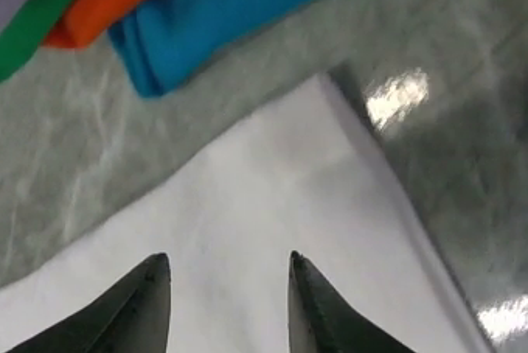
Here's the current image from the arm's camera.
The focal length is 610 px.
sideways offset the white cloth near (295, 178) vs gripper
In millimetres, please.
19mm right
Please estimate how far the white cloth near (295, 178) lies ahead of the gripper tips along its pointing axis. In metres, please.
0.036m
